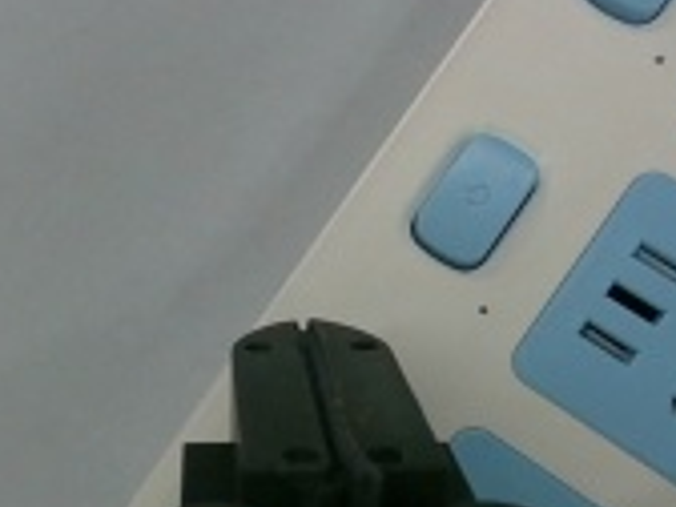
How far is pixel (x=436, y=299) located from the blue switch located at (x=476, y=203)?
14 mm
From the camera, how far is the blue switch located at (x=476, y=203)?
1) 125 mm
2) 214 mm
1)
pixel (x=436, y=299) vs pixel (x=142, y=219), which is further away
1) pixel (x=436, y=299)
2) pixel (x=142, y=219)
2)
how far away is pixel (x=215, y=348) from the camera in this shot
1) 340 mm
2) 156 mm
2)
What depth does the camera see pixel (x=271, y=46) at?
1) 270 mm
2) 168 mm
2)
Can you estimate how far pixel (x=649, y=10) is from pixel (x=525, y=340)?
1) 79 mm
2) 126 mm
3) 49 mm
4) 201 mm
3)
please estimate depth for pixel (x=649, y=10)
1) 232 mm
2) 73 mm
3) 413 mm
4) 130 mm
4)
